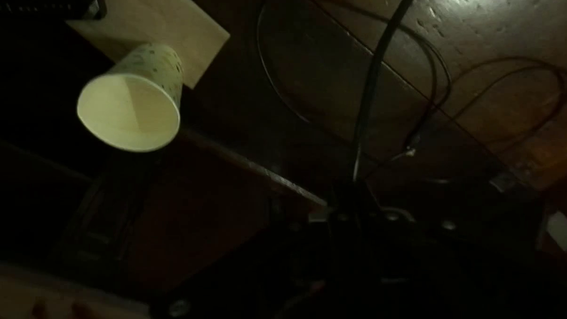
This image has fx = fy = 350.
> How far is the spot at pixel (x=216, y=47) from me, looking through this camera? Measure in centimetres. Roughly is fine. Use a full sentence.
The spot at pixel (x=216, y=47) lies at roughly 39cm from the camera.
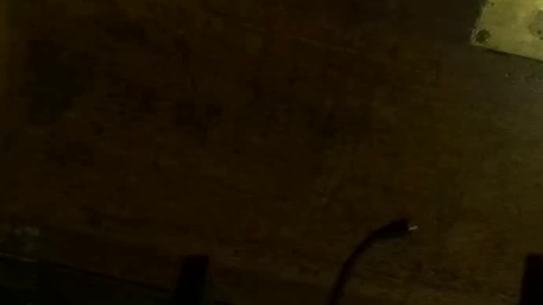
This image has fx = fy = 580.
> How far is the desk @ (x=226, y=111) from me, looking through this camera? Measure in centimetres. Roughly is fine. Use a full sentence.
The desk @ (x=226, y=111) lies at roughly 47cm from the camera.
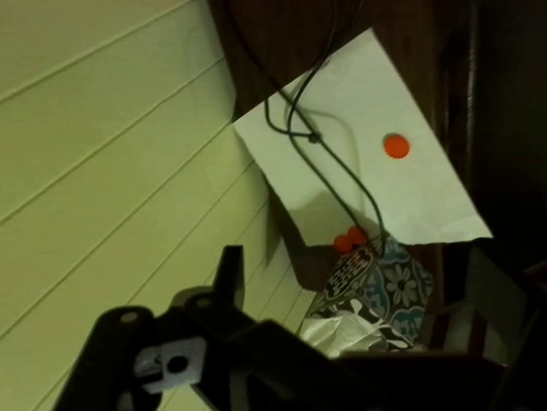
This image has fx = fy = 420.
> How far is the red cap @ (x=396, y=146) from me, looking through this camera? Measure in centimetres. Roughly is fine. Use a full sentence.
The red cap @ (x=396, y=146) lies at roughly 54cm from the camera.
